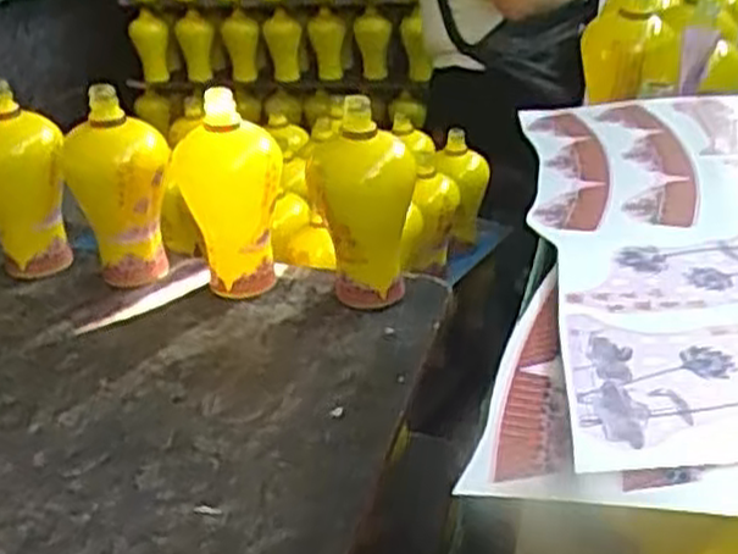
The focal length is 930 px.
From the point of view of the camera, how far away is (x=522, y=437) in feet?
1.102

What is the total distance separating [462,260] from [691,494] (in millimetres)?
1168

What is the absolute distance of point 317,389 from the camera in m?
0.809

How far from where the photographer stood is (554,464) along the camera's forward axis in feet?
1.033

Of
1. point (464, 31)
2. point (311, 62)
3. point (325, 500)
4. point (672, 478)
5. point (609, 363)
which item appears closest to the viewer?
point (672, 478)

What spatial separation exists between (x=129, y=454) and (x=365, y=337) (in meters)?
0.231

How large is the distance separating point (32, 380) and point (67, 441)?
4.04 inches

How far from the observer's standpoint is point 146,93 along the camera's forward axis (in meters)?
1.930

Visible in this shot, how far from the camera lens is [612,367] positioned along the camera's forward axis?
0.344 m

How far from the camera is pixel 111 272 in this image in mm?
969

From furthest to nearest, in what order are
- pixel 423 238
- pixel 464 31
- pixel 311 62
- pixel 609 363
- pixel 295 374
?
pixel 311 62 > pixel 423 238 > pixel 464 31 > pixel 295 374 > pixel 609 363

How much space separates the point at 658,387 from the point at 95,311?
0.681 m

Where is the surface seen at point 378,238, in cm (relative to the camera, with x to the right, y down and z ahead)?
(0.9, -3.6, 86.3)

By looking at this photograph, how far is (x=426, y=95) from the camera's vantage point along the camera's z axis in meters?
1.473

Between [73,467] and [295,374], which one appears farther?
[295,374]

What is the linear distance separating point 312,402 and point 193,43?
47.91 inches

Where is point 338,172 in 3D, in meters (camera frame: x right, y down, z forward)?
(-0.026, -0.090, 0.804)

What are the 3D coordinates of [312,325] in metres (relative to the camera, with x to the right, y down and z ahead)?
(-0.053, 0.046, 0.889)

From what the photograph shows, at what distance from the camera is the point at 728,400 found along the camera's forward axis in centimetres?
31.8

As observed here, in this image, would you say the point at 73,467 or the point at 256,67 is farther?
the point at 256,67

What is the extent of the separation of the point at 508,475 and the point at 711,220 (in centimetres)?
24.2

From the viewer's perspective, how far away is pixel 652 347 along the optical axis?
0.352 meters

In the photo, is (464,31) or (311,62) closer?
(464,31)
